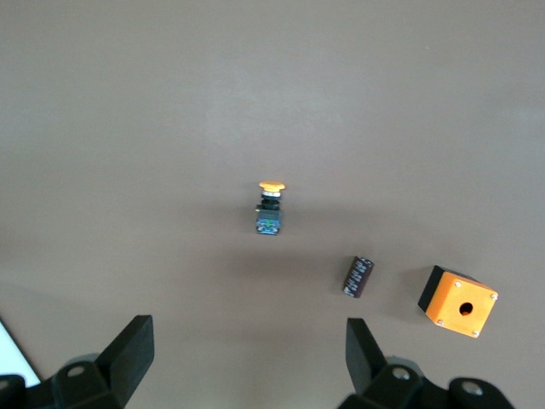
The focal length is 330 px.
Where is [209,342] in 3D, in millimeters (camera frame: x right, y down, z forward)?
(-112, 236, 570)

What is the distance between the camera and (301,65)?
19.39 inches

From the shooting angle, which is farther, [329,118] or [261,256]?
[261,256]

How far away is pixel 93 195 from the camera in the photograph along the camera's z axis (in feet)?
1.73

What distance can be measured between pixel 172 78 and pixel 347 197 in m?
0.33

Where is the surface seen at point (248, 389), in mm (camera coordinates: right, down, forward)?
(-47, 329, 585)

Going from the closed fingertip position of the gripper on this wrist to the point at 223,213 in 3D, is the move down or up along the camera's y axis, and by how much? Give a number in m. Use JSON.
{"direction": "up", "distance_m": 0.048}

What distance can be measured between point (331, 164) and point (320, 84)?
12.2 cm

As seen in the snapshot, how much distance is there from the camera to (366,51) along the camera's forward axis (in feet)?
1.60

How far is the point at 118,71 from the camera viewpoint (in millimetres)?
496

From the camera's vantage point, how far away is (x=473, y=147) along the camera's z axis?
51.1 cm

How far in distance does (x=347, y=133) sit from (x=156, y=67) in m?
0.31

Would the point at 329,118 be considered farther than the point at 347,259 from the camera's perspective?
No

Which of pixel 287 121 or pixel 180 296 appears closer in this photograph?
pixel 287 121

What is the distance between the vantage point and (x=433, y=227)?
53.3 cm

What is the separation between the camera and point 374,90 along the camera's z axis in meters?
0.50

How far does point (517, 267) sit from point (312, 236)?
34.6 cm

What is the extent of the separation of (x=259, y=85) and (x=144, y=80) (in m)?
0.17

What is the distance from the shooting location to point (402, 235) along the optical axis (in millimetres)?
535

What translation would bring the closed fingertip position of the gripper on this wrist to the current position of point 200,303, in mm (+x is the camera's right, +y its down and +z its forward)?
(-115, 106, 394)

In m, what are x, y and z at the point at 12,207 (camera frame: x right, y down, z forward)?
(-0.428, 0.003, 0.532)

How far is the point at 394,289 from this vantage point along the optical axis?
55.1cm

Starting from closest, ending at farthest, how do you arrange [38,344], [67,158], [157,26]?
[157,26] → [67,158] → [38,344]

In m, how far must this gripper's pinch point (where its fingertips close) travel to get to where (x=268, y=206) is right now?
0.35

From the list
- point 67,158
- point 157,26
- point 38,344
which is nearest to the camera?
point 157,26

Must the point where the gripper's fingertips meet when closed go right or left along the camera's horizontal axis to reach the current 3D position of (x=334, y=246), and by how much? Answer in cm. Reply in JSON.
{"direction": "right", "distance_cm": 10.8}

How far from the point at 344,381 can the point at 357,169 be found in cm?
37.3
